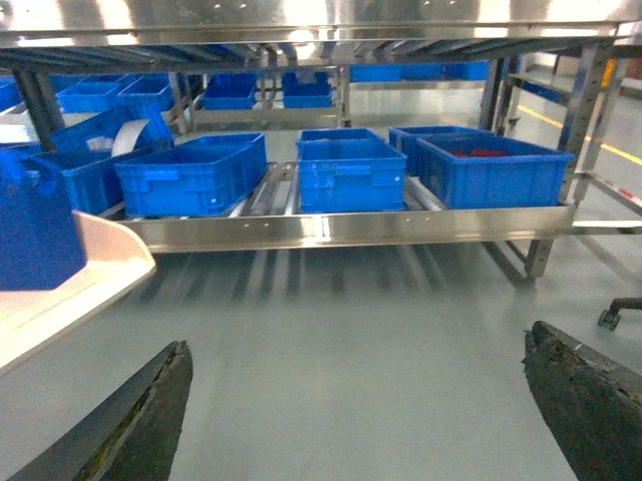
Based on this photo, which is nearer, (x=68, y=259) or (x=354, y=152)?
(x=68, y=259)

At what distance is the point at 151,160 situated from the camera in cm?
140.9

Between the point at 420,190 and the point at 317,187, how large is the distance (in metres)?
0.431

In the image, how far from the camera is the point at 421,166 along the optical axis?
1535 mm

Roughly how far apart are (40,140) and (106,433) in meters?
1.614

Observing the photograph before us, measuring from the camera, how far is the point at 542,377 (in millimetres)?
94

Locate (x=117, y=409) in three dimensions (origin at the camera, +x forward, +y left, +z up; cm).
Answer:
(7.5, 4.0, -3.0)

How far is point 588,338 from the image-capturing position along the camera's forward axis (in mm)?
1195

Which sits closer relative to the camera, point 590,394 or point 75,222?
point 590,394

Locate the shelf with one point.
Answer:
(351, 228)

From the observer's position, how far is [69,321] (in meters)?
0.250

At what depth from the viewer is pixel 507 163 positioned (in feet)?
3.809

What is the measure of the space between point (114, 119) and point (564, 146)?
162.2 cm

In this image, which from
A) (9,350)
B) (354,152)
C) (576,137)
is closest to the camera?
(9,350)

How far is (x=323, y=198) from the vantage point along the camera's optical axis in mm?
1261

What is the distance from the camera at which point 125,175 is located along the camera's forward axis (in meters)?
1.220

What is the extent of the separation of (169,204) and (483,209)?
970 millimetres

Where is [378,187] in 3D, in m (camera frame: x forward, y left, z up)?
(1.255, -0.154, 0.190)
